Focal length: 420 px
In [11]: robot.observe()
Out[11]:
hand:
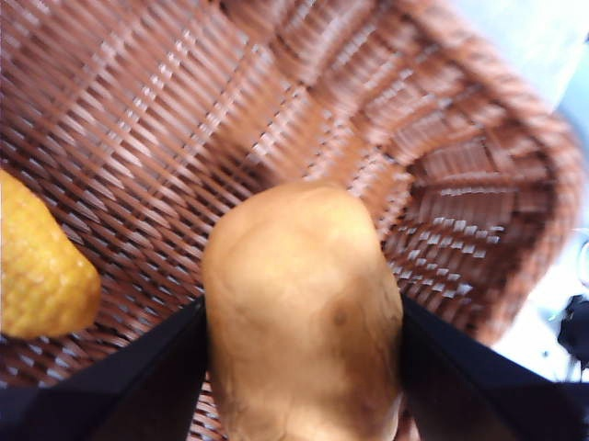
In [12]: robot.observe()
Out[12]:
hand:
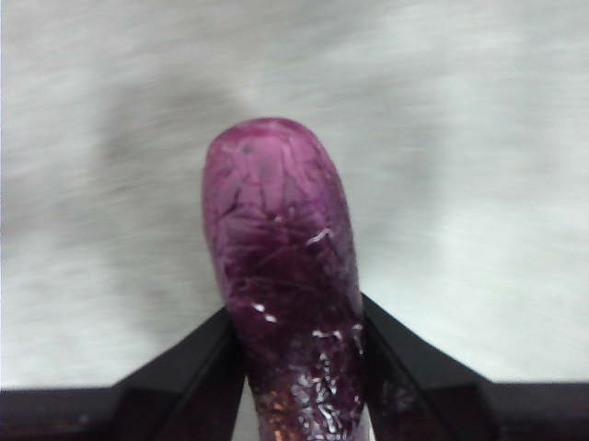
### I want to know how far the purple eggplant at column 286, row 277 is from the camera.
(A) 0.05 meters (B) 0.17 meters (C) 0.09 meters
C

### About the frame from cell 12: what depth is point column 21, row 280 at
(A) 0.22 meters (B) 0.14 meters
B

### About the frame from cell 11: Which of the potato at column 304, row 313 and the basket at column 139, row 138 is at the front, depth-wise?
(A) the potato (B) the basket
A

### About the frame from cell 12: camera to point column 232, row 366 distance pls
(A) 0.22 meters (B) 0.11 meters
B

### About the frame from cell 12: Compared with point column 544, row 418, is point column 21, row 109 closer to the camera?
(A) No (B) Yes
A

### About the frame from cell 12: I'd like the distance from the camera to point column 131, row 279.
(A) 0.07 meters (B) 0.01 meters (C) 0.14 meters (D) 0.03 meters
C

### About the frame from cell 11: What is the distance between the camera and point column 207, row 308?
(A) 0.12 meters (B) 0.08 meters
A

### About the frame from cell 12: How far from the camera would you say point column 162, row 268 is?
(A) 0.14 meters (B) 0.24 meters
A

